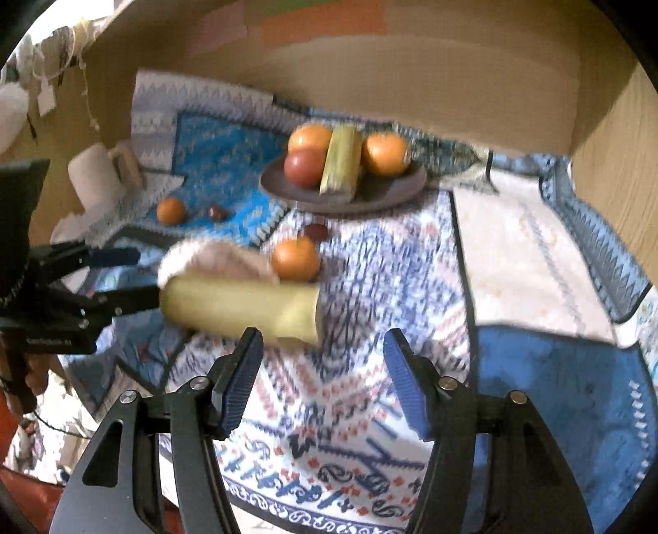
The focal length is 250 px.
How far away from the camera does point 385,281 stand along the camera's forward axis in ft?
0.56

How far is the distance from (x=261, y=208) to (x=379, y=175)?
14.2cm

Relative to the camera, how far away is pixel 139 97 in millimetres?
235

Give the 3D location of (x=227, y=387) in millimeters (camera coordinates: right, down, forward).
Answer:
(-30, 36, 71)

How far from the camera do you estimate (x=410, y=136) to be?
0.33 m

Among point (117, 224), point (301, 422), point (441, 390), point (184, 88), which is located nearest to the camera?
point (441, 390)

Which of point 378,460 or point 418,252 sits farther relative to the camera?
point 418,252

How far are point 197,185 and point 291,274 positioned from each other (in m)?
0.26

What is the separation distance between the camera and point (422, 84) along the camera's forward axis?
279mm

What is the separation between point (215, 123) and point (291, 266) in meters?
0.30

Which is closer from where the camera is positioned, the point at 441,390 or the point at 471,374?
the point at 441,390

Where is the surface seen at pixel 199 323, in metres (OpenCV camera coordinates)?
(-0.072, 0.030, 0.136)

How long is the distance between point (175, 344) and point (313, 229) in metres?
0.14

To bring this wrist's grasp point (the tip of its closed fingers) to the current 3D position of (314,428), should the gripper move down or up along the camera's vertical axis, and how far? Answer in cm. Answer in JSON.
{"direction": "down", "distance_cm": 3.6}

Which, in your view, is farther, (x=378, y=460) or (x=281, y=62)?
(x=281, y=62)

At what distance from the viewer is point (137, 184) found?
0.35 m

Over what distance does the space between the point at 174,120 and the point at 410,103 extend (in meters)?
0.36

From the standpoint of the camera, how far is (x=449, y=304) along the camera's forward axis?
0.490 ft

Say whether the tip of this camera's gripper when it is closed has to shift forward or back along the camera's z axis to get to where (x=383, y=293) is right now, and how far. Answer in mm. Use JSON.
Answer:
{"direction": "forward", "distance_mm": 35}

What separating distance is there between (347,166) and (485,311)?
0.17 metres

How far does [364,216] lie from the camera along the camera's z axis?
0.23 meters

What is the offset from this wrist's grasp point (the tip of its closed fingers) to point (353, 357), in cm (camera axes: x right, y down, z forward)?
(1.6, 1.0, 0.3)

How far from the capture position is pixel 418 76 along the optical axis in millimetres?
272

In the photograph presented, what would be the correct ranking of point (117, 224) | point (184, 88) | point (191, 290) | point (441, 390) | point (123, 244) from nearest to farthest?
point (441, 390)
point (191, 290)
point (123, 244)
point (184, 88)
point (117, 224)

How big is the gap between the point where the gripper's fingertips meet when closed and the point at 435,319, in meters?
0.07

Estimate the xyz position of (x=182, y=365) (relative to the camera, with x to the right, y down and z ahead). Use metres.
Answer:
(-0.085, 0.056, 0.131)

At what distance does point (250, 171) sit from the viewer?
1.091 feet
